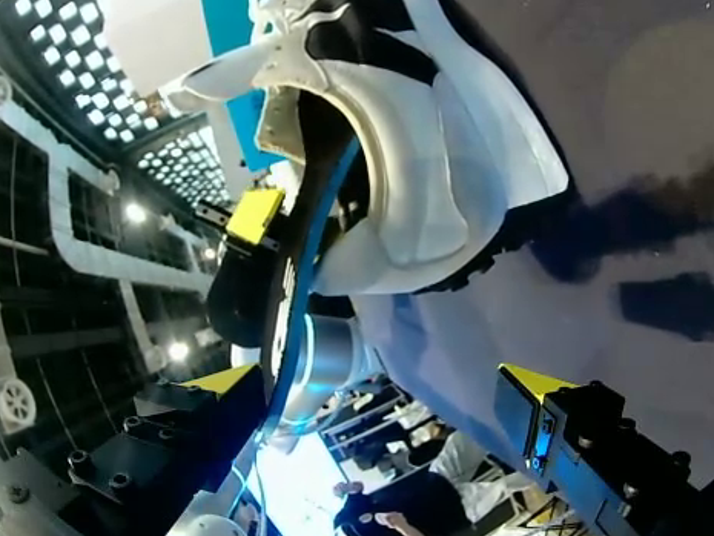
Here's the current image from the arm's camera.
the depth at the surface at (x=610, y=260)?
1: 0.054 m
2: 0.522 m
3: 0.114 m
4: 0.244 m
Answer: 3
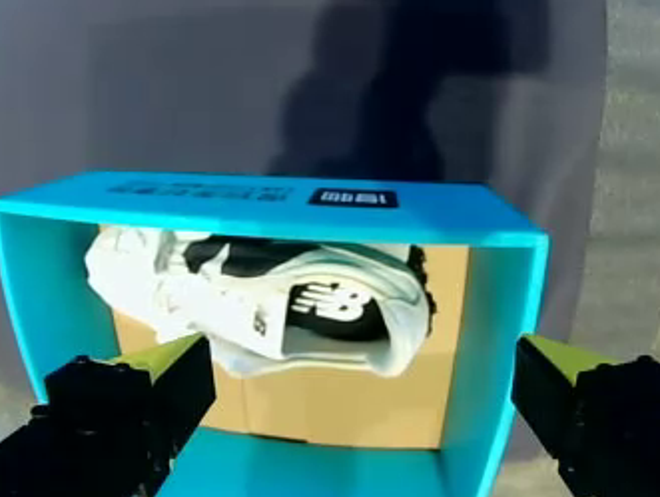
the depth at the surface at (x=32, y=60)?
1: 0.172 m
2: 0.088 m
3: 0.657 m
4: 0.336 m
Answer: 4
